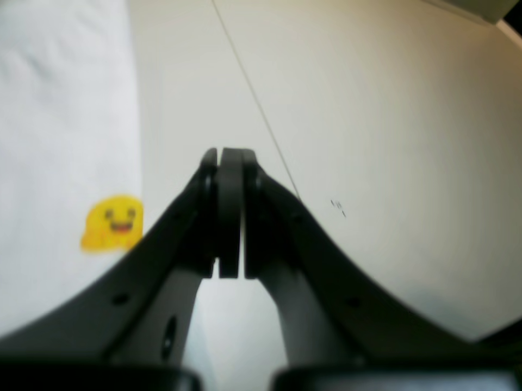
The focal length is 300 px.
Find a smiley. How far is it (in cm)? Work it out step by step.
Location: (115, 218)
Edge pixels: (111, 197), (111, 249)
Size in the image = 249 - 197 = 52 px
Physical size ≈ 3.2 cm
Depth = focal length · physical size / size in the image = 300 · 3.2 / 52 = 18.5 cm
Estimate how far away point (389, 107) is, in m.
0.375
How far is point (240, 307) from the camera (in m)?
0.177
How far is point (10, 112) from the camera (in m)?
0.188
